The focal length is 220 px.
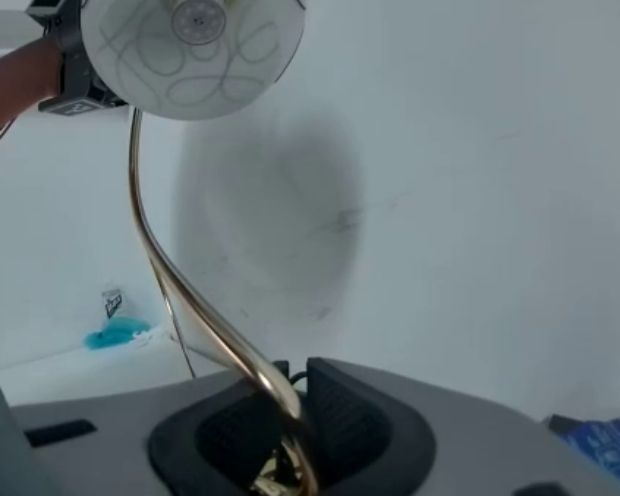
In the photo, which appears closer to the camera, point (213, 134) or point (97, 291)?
point (213, 134)

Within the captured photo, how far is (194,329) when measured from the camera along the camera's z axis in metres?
0.381

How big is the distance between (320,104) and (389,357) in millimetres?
243

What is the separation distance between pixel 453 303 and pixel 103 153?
102.2cm

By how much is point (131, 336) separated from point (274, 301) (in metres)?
0.550

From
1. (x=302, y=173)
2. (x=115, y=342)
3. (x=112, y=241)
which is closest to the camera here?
(x=302, y=173)

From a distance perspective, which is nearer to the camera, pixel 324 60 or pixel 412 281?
pixel 412 281

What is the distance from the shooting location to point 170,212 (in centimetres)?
40.7

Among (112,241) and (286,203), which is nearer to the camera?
(286,203)

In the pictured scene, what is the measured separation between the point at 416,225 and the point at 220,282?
0.896 ft

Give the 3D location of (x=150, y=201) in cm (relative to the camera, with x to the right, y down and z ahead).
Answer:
(-41.2, -12.5, 48.7)

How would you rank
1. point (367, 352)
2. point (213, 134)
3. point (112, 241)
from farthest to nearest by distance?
point (112, 241), point (213, 134), point (367, 352)

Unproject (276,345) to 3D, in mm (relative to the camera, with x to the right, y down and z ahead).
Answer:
(-40, 119, 252)

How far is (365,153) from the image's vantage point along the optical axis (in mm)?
179

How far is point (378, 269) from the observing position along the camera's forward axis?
0.179 m

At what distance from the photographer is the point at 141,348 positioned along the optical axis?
42.3cm

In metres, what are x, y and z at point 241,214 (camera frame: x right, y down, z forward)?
(-0.088, -0.043, 0.274)

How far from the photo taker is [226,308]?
12.22 inches

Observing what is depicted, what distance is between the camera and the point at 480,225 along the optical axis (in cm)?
13.6

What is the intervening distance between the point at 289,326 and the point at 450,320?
160 mm

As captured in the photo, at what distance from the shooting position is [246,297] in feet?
0.911

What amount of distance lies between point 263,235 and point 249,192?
0.188 feet

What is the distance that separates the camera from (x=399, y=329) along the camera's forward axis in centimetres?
17.0
